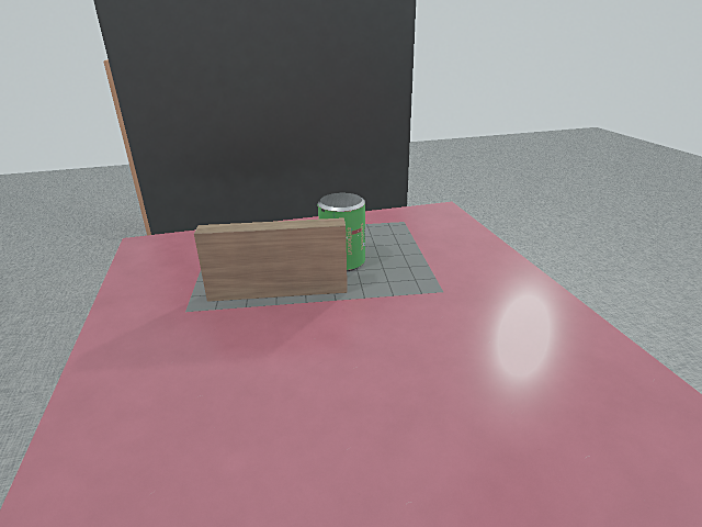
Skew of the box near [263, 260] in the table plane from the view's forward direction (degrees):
85
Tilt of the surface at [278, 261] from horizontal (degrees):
90
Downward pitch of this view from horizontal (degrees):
28
